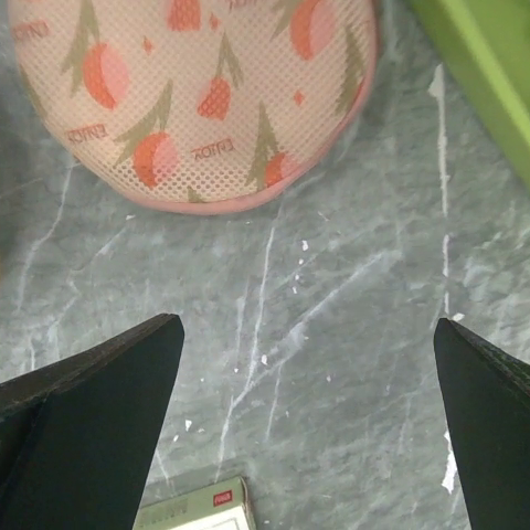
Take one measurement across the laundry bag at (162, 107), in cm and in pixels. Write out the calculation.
Physical size ~ 16.4 cm
Endpoints: (34, 107), (360, 107)
Size in the image = 360 - 34 = 326 px
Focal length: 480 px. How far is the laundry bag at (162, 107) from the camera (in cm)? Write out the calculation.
Distance from the camera = focal length * physical size / size in the image = 480 * 16.4 / 326 = 24.1 cm
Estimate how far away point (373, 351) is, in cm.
34.3
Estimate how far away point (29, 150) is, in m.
0.27
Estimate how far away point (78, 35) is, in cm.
23.0
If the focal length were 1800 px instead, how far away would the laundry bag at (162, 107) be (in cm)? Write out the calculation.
Distance from the camera = focal length * physical size / size in the image = 1800 * 16.4 / 326 = 90.6 cm
